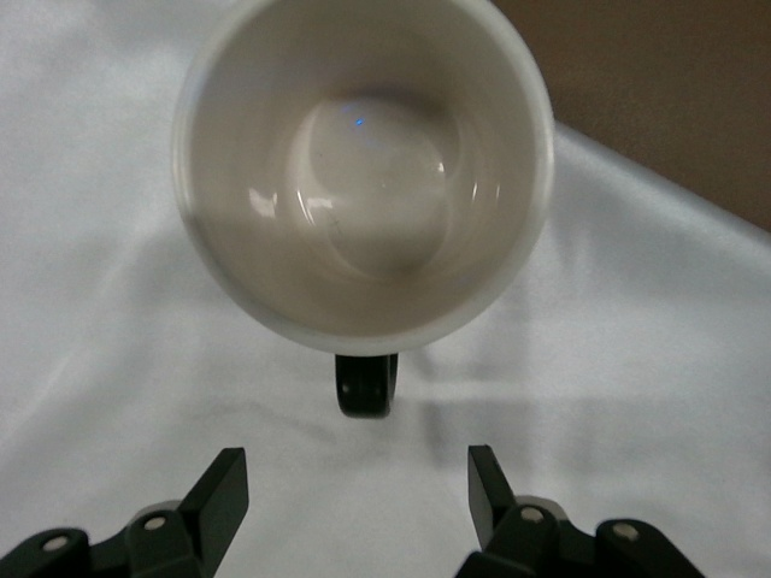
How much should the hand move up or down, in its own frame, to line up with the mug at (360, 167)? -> Up 0.107 metres
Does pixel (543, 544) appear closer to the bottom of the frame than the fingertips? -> Yes
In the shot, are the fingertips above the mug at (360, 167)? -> No
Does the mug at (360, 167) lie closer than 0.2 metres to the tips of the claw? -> Yes
